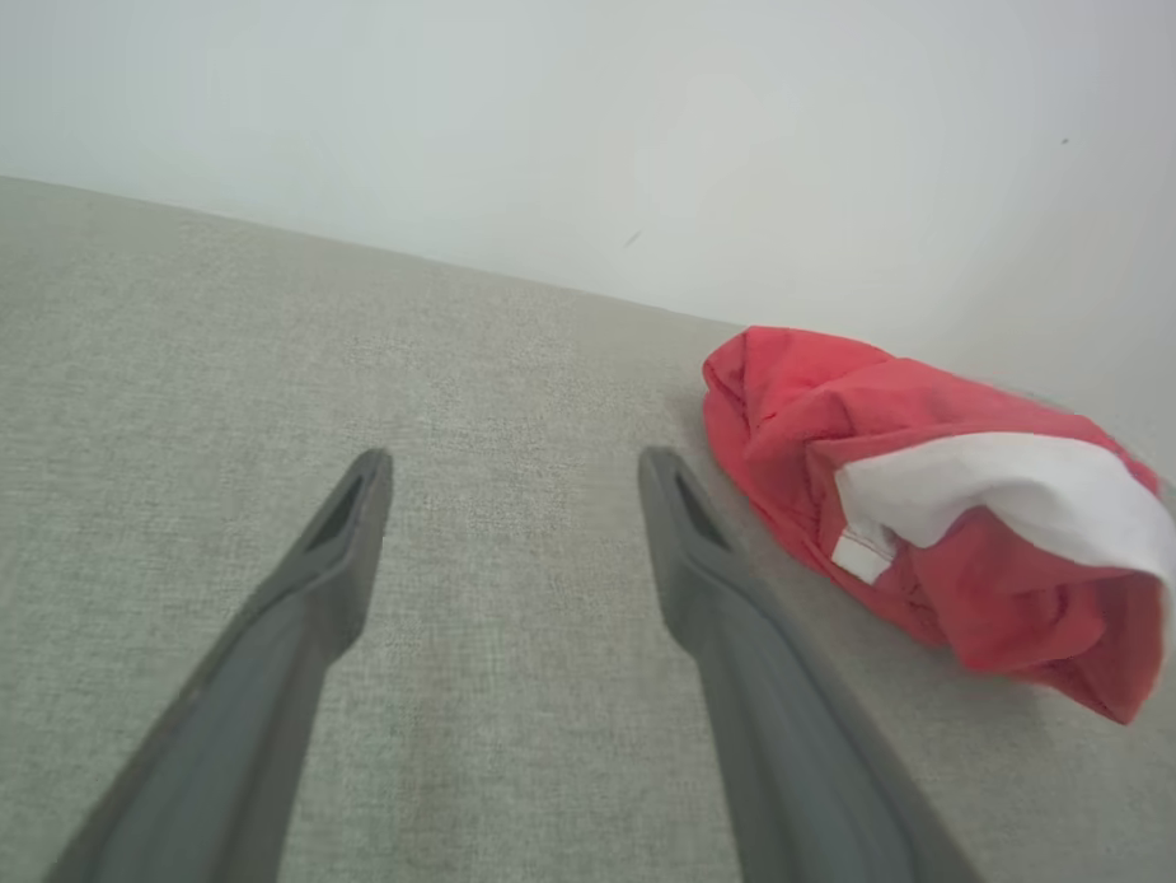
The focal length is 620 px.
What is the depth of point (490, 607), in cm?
20.7
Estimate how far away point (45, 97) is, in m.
0.46
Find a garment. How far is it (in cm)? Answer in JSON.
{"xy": [947, 493], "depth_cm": 17.6}
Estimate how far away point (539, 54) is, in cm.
48.3
